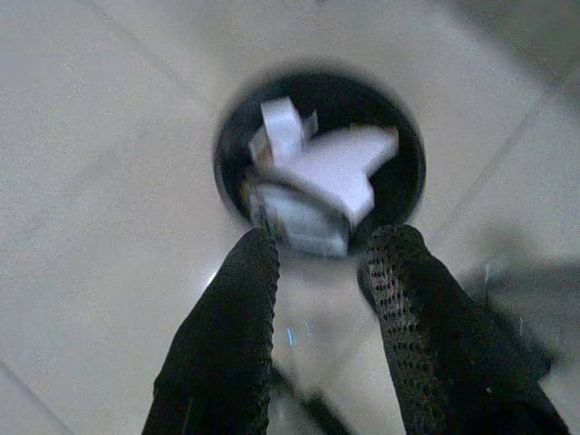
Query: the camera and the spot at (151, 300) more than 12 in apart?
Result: yes
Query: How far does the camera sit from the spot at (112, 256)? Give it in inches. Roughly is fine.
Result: about 24 in
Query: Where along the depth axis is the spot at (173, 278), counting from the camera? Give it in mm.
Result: about 605 mm
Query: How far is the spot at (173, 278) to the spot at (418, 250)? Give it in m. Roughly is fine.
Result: about 0.58 m
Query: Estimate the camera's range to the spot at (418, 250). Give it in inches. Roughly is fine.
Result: about 3 in
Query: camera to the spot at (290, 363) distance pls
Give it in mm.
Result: about 585 mm
